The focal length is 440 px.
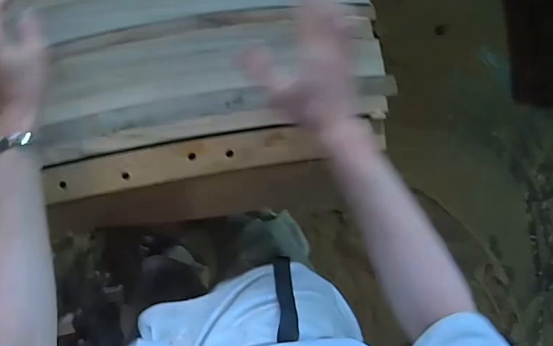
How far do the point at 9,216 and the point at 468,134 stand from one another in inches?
58.72

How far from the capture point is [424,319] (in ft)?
1.25

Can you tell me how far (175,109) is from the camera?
19.01 inches

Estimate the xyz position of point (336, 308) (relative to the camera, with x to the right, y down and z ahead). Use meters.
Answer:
(0.079, 0.162, 0.520)

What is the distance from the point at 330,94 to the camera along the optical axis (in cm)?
42.4

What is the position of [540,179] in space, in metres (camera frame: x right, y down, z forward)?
(1.146, -0.035, 1.637)

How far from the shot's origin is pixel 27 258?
32.2 cm

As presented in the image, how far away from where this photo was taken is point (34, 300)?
0.32m

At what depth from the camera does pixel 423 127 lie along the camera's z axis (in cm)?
140.1

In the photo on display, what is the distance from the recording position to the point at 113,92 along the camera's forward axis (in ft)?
1.52

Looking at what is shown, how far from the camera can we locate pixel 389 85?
0.54m

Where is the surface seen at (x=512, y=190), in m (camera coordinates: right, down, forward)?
(0.961, 0.021, 1.585)

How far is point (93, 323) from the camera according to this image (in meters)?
0.84
